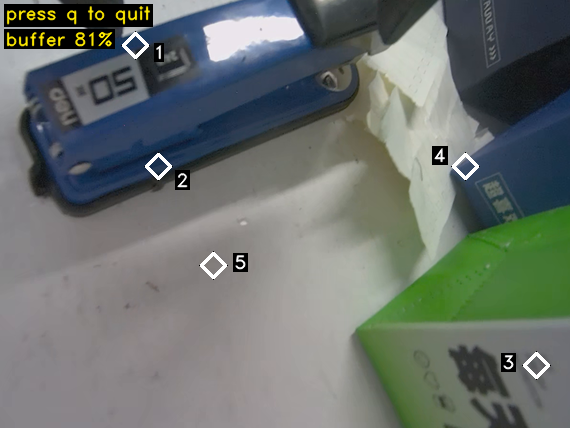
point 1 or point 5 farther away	Point 5
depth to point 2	113 mm
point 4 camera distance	178 mm
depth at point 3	81 mm
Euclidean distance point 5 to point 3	99 mm
